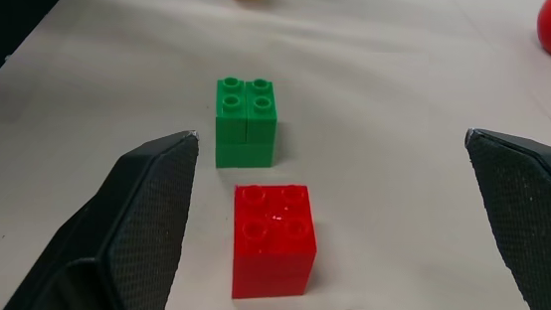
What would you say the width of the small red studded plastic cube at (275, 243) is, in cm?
Around 3.1 centimetres.
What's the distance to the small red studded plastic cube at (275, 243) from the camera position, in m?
Around 0.146 metres.
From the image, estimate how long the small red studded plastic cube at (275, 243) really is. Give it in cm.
Around 4.6 centimetres.
